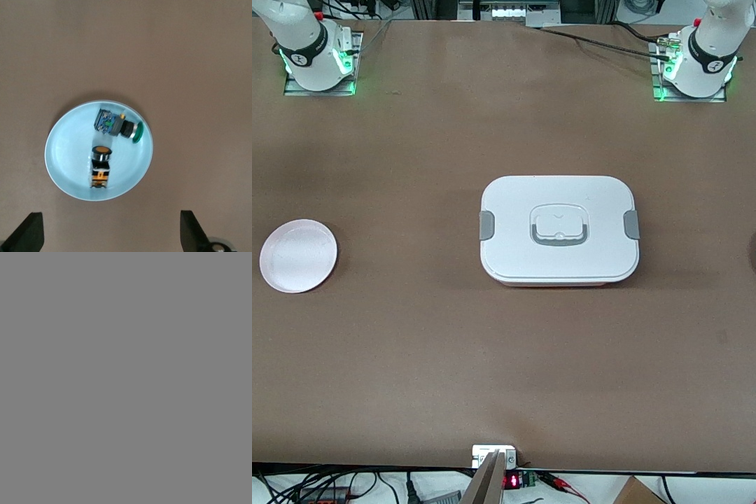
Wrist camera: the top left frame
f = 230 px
point [174, 173] camera distance ... 46.9 centimeters.
point [221, 51] camera distance ... 41.6 centimeters.
the blue dish seen at [63, 156] camera distance ... 39.8 centimeters.
point [26, 107] camera distance ... 36.2 centimeters.
